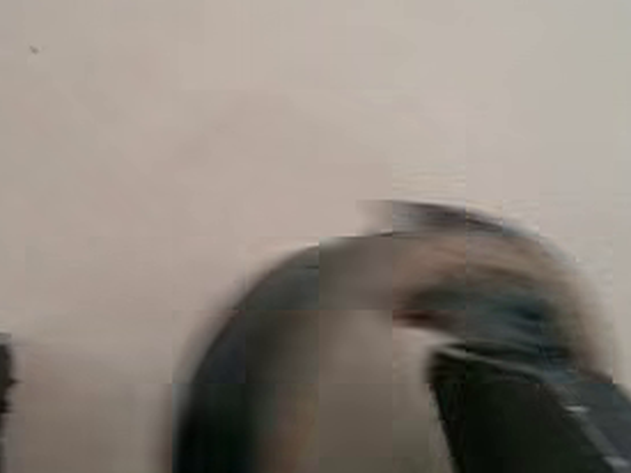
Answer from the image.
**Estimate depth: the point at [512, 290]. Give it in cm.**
About 10.8 centimeters.

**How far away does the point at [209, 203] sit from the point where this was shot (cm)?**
Its depth is about 11.5 centimeters.

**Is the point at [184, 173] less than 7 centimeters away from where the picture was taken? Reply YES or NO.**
NO.

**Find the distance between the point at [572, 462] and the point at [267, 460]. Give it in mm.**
Close to 32 millimeters.

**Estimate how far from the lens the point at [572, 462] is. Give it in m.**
Roughly 0.077 meters.

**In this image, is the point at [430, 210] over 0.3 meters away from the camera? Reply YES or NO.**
NO.

